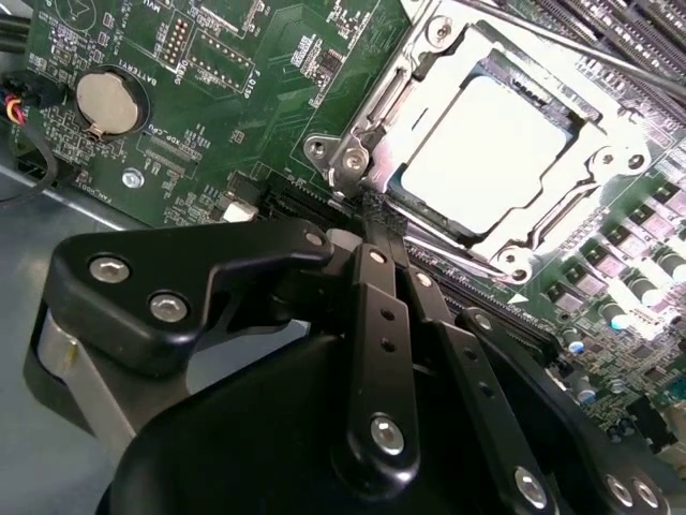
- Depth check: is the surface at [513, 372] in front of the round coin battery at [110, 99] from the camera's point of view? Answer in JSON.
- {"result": true}
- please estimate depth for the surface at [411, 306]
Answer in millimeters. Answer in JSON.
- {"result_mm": 111}
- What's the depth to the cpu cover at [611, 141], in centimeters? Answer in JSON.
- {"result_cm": 14}
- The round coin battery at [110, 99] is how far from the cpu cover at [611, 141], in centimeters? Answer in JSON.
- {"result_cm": 16}
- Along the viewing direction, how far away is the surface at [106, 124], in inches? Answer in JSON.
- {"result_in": 6}
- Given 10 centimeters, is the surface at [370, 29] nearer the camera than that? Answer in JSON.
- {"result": false}
